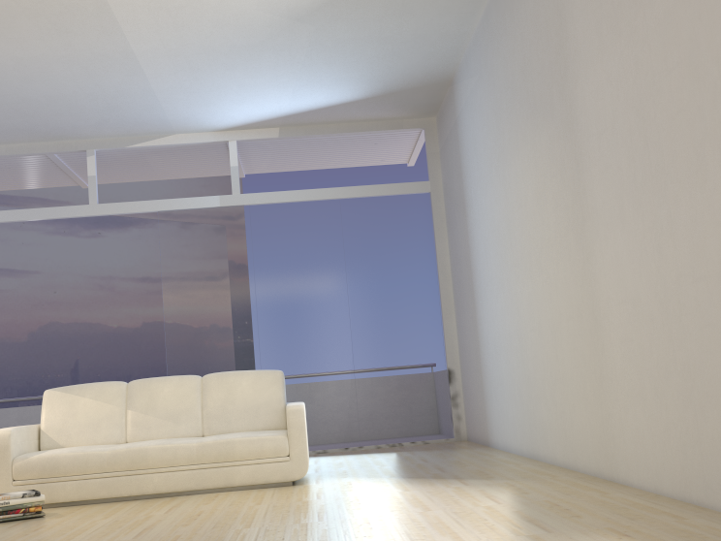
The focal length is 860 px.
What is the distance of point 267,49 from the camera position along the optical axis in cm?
743

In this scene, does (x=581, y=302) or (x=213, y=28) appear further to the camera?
(x=213, y=28)

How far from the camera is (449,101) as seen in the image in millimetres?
8781

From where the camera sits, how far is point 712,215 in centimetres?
338

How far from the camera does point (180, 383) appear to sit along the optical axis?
6658mm

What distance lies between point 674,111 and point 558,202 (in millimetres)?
1723

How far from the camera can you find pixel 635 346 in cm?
427

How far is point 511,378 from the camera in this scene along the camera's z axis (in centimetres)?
694

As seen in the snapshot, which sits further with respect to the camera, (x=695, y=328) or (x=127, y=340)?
(x=127, y=340)

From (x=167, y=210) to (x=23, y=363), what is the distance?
18.3 ft

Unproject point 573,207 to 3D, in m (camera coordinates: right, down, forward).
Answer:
(1.25, -0.37, 5.08)

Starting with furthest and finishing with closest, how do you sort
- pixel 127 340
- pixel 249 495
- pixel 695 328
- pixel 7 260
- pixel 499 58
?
pixel 127 340 → pixel 7 260 → pixel 499 58 → pixel 249 495 → pixel 695 328

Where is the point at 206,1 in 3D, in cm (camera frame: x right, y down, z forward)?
(-114, -200, 645)

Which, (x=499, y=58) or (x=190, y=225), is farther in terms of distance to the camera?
(x=190, y=225)

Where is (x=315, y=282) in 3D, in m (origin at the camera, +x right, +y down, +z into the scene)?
(-0.49, 0.13, 9.36)

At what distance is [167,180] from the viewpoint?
53.5 ft

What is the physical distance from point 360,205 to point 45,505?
4.84m

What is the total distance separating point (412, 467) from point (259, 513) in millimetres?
2139

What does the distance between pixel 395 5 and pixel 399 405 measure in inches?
169

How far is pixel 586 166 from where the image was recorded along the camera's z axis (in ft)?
15.7

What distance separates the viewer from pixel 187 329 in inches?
363

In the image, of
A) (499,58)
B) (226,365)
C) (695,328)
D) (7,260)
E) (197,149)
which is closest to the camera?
(695,328)

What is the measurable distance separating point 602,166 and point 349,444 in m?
5.35
